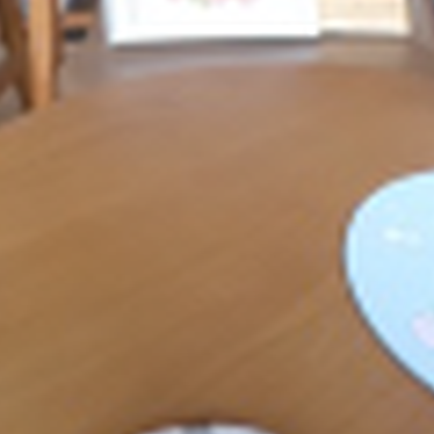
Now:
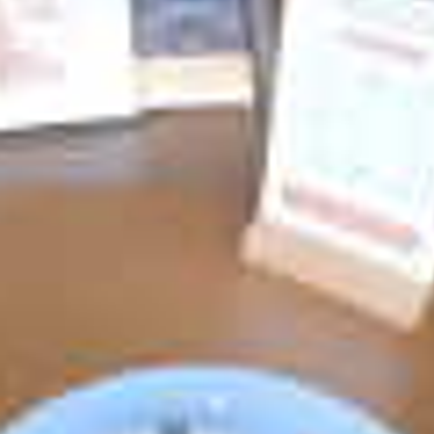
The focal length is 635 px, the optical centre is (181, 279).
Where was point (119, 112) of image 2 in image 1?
[302, 32]
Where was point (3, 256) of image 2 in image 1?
[305, 102]
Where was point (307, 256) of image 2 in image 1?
out of view
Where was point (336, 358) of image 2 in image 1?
out of view
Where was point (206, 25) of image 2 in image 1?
out of view
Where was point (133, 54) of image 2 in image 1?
out of view
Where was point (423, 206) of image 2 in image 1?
out of view
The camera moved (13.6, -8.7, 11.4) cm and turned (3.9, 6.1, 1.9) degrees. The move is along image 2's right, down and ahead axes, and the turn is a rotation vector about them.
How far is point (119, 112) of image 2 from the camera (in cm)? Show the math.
In image 1: (302, 32)
Lens distortion: too large to triangulate
Depth by eye ≈ 71.0 cm
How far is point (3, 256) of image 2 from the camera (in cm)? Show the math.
In image 1: (305, 102)
Lens distortion: too large to triangulate
Depth by eye ≈ 34.0 cm
